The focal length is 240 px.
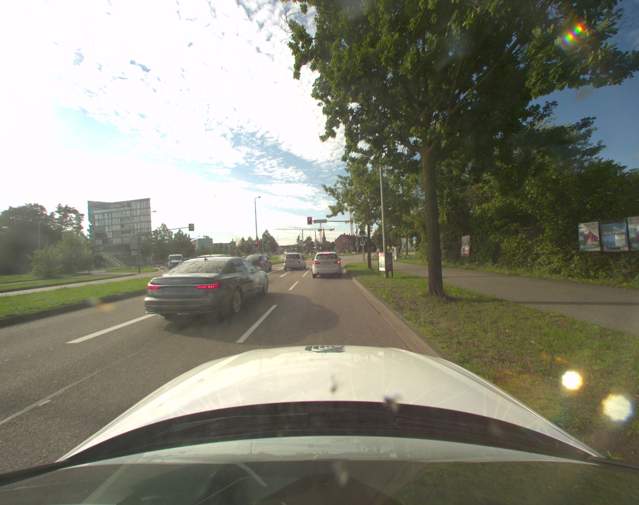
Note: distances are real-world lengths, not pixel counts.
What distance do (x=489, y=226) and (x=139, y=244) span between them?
1521 inches

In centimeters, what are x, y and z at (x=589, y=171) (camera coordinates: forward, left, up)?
(744, -832, 246)

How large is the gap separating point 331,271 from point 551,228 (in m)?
9.62

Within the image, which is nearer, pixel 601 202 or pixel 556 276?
pixel 601 202

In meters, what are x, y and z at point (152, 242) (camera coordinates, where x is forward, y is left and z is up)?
(75.09, 51.20, 2.97)

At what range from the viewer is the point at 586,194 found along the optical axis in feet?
24.7

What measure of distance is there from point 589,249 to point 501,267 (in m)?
3.77

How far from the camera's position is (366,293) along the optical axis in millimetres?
8799

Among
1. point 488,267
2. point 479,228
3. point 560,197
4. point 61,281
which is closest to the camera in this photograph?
point 560,197

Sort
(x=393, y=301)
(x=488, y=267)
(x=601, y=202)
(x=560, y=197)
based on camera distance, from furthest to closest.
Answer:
(x=488, y=267) > (x=560, y=197) > (x=601, y=202) > (x=393, y=301)

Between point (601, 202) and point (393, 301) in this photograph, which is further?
point (601, 202)

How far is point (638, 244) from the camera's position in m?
6.16

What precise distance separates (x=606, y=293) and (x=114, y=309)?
12.9 metres

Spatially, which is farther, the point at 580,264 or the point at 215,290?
the point at 580,264

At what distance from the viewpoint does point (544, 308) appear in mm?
4903

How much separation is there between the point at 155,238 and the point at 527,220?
89384mm

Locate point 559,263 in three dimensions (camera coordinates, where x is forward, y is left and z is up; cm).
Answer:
(802, -795, -36)

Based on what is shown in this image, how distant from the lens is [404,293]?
294 inches

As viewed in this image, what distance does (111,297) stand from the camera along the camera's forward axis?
8686 mm

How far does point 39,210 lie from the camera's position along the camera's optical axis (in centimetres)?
5839

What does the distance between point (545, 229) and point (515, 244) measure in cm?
166

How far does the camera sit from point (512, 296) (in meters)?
6.25

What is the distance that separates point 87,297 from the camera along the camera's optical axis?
8.22 m
